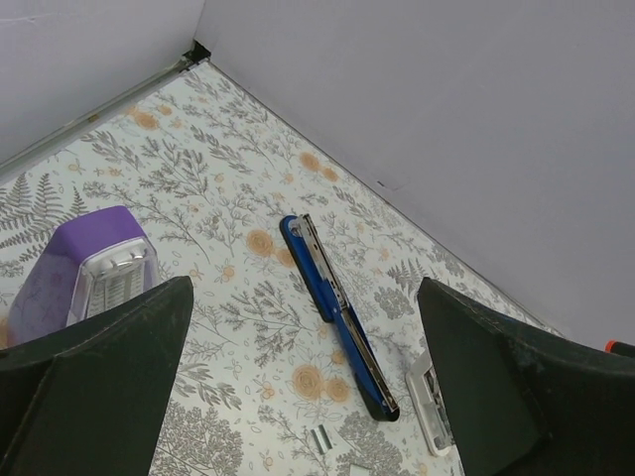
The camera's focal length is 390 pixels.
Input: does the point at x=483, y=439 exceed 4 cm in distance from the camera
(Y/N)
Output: Y
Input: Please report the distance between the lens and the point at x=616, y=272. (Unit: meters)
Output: 0.658
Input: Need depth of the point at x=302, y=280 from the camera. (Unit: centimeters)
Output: 51.4
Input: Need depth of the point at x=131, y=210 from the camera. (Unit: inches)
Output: 17.3
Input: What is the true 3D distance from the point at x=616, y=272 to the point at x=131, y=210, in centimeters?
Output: 76.5
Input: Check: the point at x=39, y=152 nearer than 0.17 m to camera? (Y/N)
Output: N
